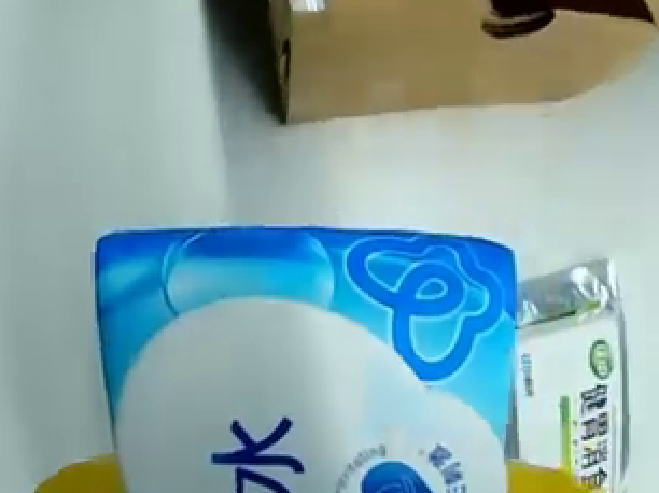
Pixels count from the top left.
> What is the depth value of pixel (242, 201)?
20.5 cm
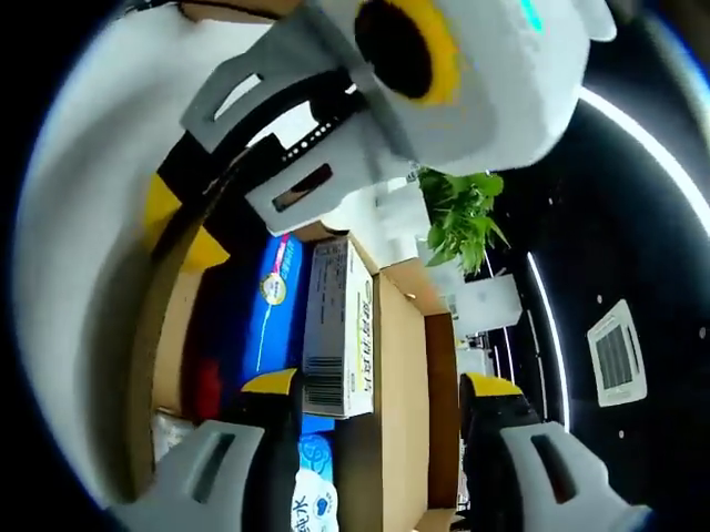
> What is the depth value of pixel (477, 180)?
49.7 cm
